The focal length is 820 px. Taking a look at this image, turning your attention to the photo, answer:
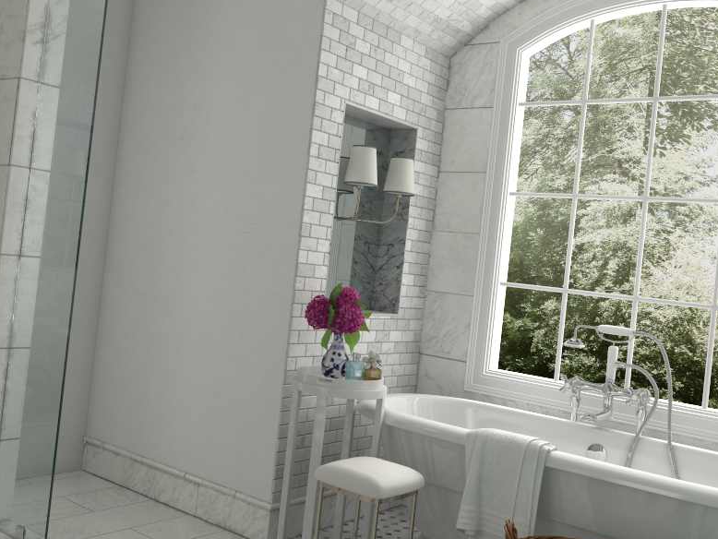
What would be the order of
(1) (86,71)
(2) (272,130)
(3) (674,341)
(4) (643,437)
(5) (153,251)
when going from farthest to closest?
(3) (674,341)
(5) (153,251)
(2) (272,130)
(4) (643,437)
(1) (86,71)

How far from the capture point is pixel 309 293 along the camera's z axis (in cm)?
413

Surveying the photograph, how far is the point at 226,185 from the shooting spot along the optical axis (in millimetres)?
4368

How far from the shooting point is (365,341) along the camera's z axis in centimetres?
455

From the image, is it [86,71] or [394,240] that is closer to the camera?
[86,71]

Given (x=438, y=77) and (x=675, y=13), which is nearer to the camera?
(x=438, y=77)

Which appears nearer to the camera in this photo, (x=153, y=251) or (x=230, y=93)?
(x=230, y=93)

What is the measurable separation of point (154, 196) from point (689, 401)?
21.7 ft

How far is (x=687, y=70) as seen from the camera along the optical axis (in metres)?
9.14

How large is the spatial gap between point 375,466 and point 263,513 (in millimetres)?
934

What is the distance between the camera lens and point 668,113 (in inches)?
364

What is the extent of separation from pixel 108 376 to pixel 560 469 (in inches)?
110

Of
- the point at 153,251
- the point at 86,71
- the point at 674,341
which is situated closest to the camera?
the point at 86,71

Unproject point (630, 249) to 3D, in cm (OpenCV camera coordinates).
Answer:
(309, -23, 940)

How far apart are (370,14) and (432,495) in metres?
2.46

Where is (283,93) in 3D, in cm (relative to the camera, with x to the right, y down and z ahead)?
(-39, -90, 416)

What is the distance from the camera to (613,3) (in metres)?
4.40

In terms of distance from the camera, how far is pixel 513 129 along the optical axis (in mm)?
4721

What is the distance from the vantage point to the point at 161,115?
473 centimetres

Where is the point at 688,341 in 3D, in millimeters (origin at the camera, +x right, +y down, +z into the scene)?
(3551, 770, 8988)

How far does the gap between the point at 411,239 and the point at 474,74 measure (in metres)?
1.06

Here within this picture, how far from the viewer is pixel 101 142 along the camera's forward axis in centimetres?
486

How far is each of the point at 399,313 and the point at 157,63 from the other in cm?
206
